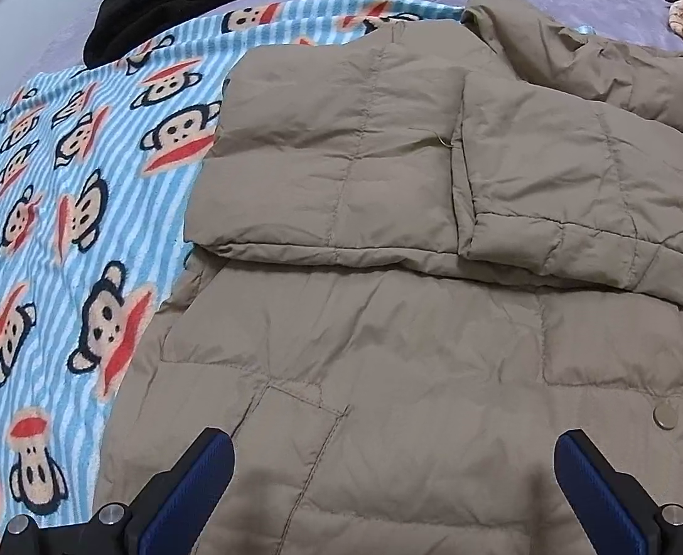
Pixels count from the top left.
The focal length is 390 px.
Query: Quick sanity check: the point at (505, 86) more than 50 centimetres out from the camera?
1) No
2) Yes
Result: 1)
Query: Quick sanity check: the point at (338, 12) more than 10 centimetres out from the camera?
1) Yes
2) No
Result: 1)
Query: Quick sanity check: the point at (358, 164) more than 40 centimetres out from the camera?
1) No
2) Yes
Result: 1)
